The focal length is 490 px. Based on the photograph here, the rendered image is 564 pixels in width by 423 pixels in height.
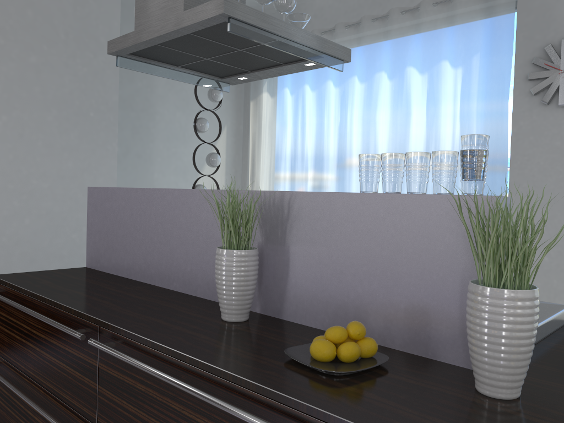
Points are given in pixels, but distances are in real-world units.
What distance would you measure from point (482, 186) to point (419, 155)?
0.63 feet

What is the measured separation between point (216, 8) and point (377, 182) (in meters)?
1.09

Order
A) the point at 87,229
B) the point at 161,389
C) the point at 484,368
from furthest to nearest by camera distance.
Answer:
the point at 87,229
the point at 161,389
the point at 484,368

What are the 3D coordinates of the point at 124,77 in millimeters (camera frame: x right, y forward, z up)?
(-1628, 5058, 1389)

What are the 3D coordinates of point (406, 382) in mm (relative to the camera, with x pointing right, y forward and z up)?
(292, 1147, -402)

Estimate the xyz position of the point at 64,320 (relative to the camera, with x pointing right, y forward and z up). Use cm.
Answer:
(-81, 181, -40)

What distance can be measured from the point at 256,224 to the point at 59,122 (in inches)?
104

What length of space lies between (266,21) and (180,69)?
3.05 ft

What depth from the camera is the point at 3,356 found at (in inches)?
88.8

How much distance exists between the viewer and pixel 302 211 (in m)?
1.64

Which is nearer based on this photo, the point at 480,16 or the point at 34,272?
the point at 34,272

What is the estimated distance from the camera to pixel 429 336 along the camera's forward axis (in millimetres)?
1330

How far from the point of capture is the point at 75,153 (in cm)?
385

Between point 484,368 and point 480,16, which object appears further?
point 480,16

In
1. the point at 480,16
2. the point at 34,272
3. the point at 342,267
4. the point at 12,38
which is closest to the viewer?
the point at 342,267

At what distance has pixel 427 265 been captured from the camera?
1.33 meters

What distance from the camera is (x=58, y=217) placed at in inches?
149

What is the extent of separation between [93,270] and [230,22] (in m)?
1.47

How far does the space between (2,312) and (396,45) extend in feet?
13.0

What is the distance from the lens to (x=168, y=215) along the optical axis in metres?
2.17

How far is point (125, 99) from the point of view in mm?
5078

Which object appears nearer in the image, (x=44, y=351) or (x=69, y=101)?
(x=44, y=351)

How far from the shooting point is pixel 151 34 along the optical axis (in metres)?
2.38
